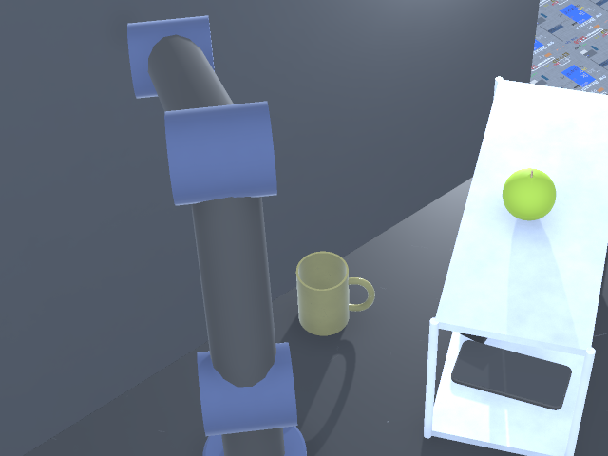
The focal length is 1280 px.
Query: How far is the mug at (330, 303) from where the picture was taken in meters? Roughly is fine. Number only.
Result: 1.8
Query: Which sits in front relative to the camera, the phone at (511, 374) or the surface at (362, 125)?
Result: phone at (511, 374)
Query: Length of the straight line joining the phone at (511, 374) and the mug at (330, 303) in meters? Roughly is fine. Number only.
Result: 0.3
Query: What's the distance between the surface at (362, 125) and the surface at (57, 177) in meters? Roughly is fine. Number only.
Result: 0.6
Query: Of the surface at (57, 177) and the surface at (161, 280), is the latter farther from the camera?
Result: Yep
